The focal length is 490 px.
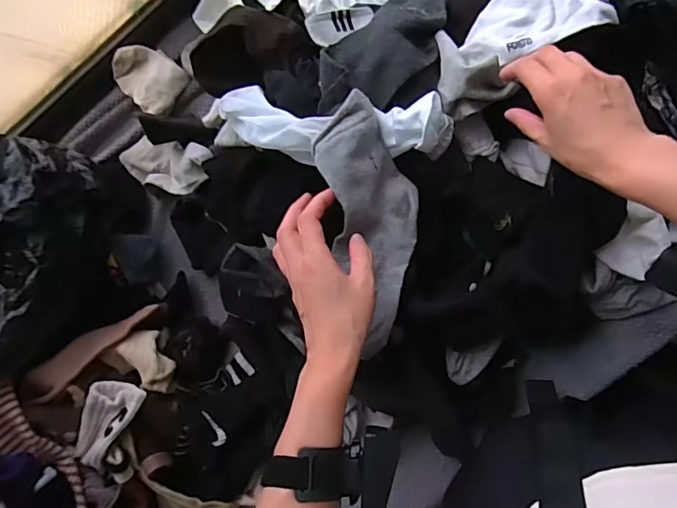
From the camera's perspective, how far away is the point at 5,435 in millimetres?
579

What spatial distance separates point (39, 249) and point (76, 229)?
0.052 m

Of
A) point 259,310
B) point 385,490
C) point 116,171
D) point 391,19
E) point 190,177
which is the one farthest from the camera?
point 116,171

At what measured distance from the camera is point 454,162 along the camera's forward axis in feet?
1.703

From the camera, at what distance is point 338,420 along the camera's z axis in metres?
0.377

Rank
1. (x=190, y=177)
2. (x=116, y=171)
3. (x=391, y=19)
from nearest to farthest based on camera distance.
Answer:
(x=391, y=19) < (x=190, y=177) < (x=116, y=171)

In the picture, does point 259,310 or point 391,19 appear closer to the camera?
point 391,19

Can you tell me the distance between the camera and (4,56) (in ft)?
2.137

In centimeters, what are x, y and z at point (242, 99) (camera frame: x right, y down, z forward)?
(-10.0, -16.2, 52.8)

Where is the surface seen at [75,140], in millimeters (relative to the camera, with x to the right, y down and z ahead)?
(-365, -159, 725)

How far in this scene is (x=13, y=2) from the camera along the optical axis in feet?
2.013

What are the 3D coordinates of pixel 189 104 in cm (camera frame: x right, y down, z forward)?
(-20.5, -20.8, 70.5)

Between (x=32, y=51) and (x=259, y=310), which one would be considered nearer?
(x=259, y=310)

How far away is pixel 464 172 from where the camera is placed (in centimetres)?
52.4

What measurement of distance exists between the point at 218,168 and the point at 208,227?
0.071 meters

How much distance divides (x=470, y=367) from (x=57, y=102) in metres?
0.640

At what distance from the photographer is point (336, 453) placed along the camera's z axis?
373mm

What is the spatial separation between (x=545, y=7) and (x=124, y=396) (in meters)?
0.615

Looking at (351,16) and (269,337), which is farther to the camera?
(269,337)

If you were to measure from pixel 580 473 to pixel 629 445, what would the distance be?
0.176ft

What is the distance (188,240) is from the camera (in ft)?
2.168

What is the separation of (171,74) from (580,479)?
26.30 inches

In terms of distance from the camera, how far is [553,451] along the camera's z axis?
396 mm
